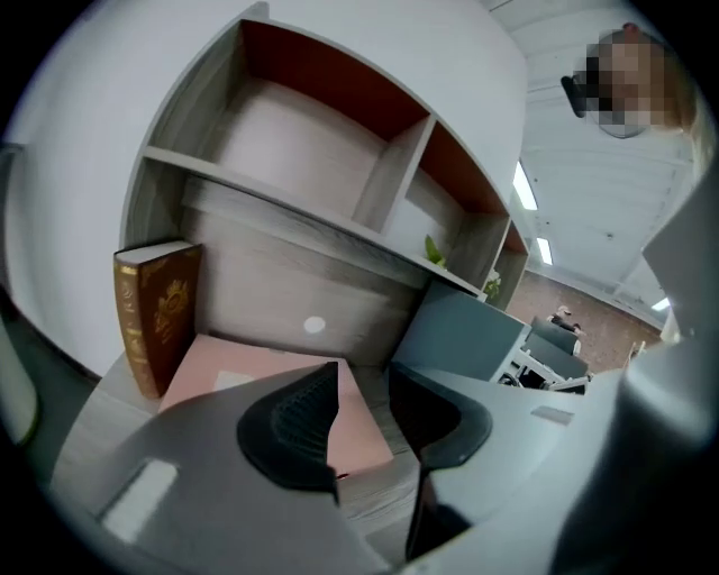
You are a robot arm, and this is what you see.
[INFO] the surface at <401, 231> range from camera: 14.6in
[INFO] the surface at <469, 220> range from camera: 16.5in
[INFO] the surface at <260, 371> range from camera: 9.8in
[INFO] the surface at <214, 261> range from camera: 9.7in
[INFO] the surface at <255, 267> range from camera: 11.1in
